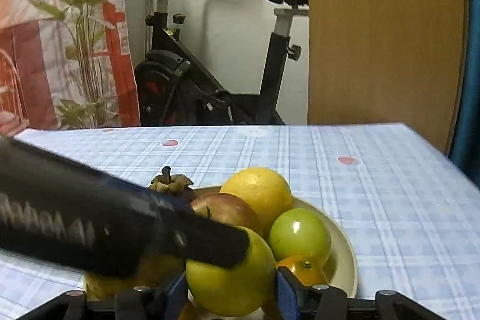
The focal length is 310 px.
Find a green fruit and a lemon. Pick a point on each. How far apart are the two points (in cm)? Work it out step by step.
Green fruit: at (298, 232), depth: about 20.6 cm
Lemon: at (234, 291), depth: about 12.0 cm
Gap in the image plane: about 4.7 cm
Depth gap = 20.6 - 12.0 = 8.6 cm
Total distance = sqrt(gap in the image plane^2 + depth gap^2) = sqrt(4.7^2 + 8.6^2) = 9.8 cm
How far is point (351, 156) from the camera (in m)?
0.403
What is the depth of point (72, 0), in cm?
85.9
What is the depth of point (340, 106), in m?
0.581
